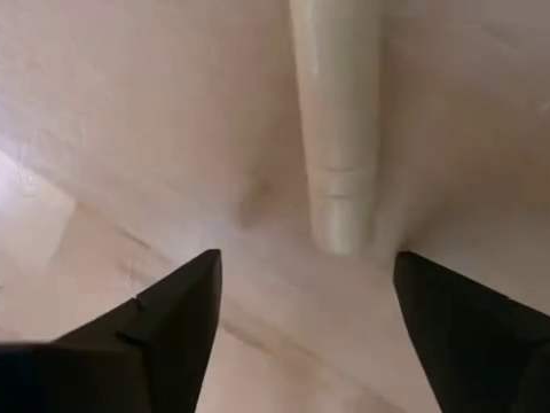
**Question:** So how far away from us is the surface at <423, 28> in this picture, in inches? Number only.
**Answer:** 3.1

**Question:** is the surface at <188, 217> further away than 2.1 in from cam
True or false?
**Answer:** true

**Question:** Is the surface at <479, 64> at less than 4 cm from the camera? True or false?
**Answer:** false

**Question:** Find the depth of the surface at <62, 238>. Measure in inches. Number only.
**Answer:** 5.2

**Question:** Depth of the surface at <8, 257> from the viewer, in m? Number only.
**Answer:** 0.143

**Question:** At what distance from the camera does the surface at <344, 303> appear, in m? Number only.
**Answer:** 0.121

